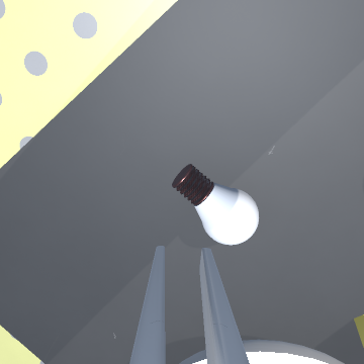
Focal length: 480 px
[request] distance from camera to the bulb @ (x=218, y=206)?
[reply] 257 mm
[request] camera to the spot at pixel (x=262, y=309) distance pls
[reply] 316 mm
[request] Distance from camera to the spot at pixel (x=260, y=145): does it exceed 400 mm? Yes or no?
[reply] no
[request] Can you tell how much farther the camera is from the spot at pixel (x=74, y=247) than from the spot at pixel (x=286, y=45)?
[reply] 65 mm
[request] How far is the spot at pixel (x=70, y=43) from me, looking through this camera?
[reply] 255 mm
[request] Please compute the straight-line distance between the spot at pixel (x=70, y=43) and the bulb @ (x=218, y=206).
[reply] 119 mm
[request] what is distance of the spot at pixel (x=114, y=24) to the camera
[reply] 249 mm
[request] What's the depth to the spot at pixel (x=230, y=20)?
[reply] 241 mm
